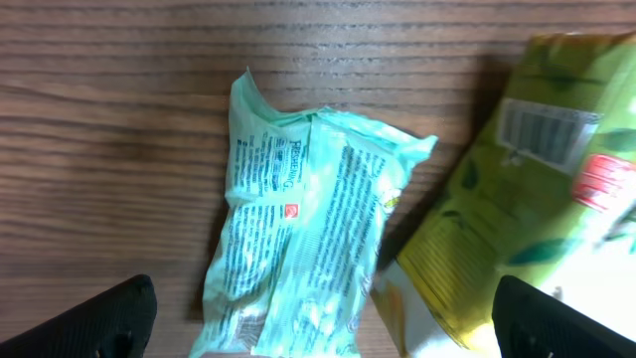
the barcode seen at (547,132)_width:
18 millimetres
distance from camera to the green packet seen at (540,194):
104 millimetres
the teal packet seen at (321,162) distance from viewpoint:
114 millimetres
